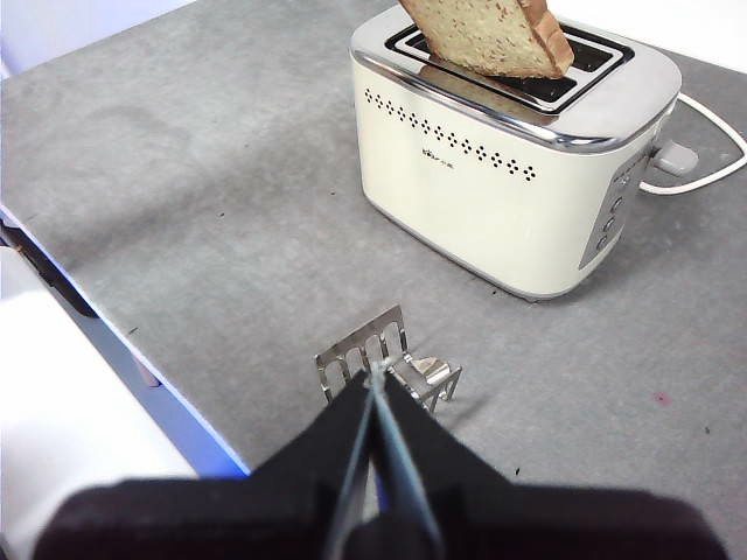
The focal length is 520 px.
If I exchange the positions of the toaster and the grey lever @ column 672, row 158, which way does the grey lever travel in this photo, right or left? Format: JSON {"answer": "left"}
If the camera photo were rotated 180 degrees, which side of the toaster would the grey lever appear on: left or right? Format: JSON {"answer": "left"}
